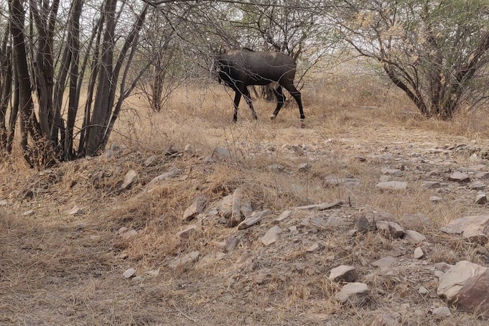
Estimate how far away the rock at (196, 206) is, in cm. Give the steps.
Edge pixels: (182, 220), (206, 197)
True span ≈ 27.7 cm
Span in pixels = √((206 - 182)² + (220 - 197)²) = 33 px
Focal length ≈ 490 px
Distance = focal length × true span / span in pixels = 490 × 27.7 / 33 = 411.3 cm
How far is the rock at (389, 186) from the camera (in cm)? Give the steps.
Edge pixels: (375, 185), (407, 185)
True span ≈ 30.4 cm
Span in pixels = 407 - 375 = 32 px
Distance = focal length × true span / span in pixels = 490 × 30.4 / 32 = 465.5 cm
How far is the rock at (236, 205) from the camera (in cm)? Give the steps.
Edge pixels: (239, 187), (235, 225)
True span ≈ 29.9 cm
Span in pixels = √((239 - 235)² + (225 - 187)²) = 38 px
Distance = focal length × true span / span in pixels = 490 × 29.9 / 38 = 385.6 cm
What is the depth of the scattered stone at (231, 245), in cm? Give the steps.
Edge pixels: (231, 236), (231, 251)
True span ≈ 10.9 cm
Span in pixels = 251 - 236 = 15 px
Distance = focal length × true span / span in pixels = 490 × 10.9 / 15 = 356.1 cm
